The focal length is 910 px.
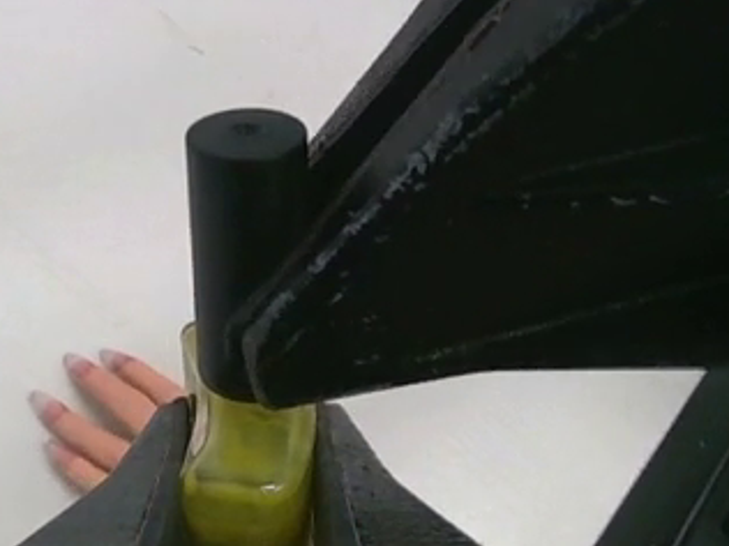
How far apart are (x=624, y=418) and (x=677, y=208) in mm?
472

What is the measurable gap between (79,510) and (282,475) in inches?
1.07

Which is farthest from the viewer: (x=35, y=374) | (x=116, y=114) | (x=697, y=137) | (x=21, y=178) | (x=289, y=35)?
(x=289, y=35)

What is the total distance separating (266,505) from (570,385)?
47.0 cm

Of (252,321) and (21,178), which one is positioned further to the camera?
(21,178)

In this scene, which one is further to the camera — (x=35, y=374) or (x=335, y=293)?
(x=35, y=374)

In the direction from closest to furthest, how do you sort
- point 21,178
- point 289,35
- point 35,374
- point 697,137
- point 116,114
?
point 697,137 < point 35,374 < point 21,178 < point 116,114 < point 289,35

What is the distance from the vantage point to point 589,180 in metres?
0.101

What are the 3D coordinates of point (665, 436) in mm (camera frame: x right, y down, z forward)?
(179, 98, 558)

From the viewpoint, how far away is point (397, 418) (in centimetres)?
50.4

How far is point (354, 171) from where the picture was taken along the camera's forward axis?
112mm

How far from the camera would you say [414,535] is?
9.2 cm

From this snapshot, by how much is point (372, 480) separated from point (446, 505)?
386 mm

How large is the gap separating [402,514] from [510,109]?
1.73 inches

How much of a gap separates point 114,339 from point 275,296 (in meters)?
0.396

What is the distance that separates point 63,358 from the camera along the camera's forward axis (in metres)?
0.465

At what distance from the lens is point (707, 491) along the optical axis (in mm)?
540

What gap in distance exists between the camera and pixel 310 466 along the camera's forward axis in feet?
0.391

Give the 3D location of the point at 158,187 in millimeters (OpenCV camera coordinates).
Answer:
(-130, -54, 563)

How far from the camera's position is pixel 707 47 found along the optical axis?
0.308ft

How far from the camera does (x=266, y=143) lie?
0.103m

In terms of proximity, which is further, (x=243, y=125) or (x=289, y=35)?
(x=289, y=35)

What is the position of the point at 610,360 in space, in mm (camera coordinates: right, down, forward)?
(30, 11, 113)
